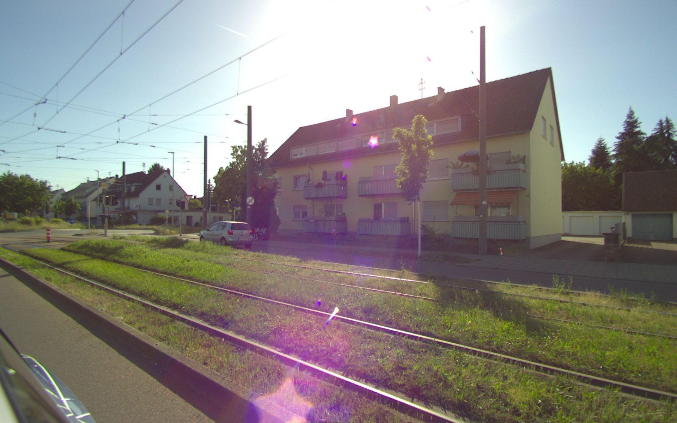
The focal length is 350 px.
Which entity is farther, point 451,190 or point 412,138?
point 451,190

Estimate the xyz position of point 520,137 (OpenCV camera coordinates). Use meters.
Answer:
(10.88, -4.11, 20.41)

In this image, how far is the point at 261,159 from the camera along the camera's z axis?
30.7 metres

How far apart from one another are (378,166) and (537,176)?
10532 millimetres

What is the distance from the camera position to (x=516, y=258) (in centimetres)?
1466

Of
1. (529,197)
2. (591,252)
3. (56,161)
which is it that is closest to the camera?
(591,252)

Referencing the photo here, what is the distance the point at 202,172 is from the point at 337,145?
15.4 meters

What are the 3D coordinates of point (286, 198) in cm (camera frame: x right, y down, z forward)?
(-445, -105, 3347)

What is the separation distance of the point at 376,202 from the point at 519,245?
33.4 ft

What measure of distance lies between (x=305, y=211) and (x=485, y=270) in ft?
71.7

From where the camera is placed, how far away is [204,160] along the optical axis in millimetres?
36634

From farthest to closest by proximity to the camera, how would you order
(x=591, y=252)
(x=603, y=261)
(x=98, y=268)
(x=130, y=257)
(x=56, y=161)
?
(x=56, y=161)
(x=591, y=252)
(x=603, y=261)
(x=130, y=257)
(x=98, y=268)

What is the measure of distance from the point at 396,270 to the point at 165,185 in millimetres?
68002

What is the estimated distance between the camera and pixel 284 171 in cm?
3377

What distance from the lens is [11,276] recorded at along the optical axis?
9.04 m

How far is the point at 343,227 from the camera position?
2827 centimetres

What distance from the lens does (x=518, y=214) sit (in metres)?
20.4

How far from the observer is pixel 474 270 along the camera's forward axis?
37.2 feet

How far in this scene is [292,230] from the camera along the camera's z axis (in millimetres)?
32768

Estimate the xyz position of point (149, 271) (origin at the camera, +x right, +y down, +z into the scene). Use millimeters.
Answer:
(-5077, 1657, 9736)

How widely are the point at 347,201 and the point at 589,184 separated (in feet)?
102

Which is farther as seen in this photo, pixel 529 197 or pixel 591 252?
pixel 529 197
